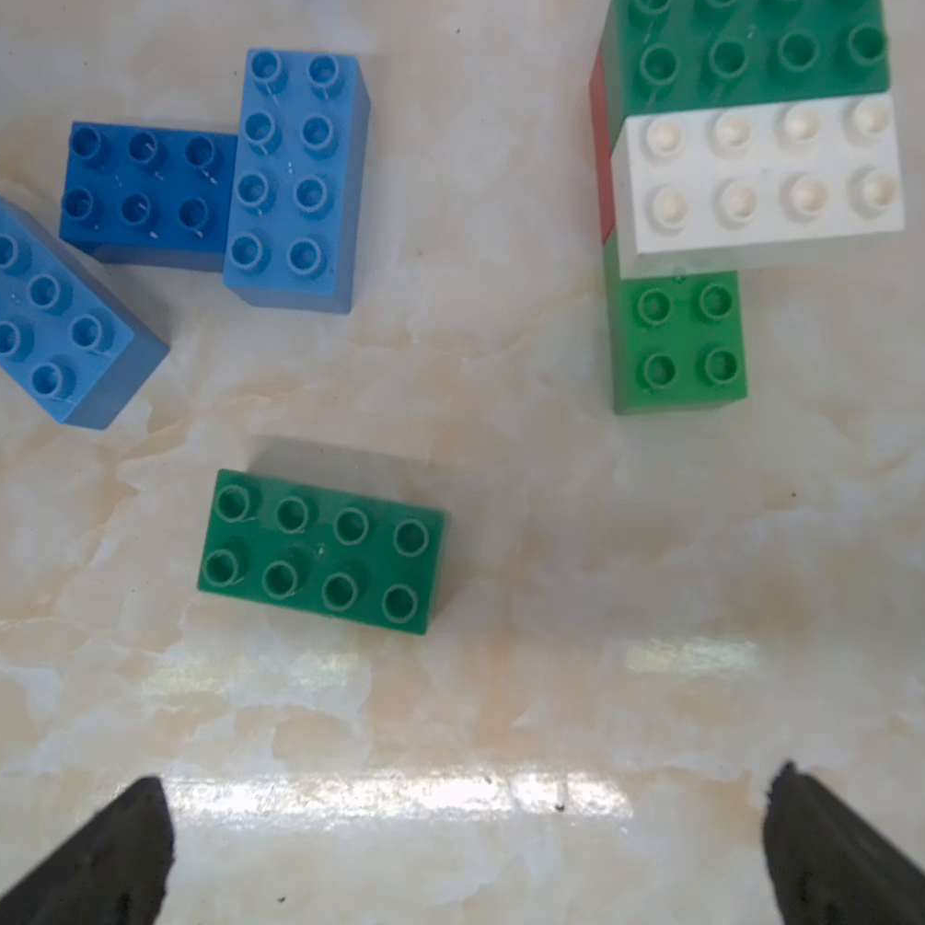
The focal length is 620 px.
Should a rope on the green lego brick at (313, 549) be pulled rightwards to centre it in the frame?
Yes.

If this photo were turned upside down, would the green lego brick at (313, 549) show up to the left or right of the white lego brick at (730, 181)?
Right.

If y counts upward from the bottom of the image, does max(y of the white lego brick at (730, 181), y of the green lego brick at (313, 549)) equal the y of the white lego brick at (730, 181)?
Yes.

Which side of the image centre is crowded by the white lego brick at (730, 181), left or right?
Right.

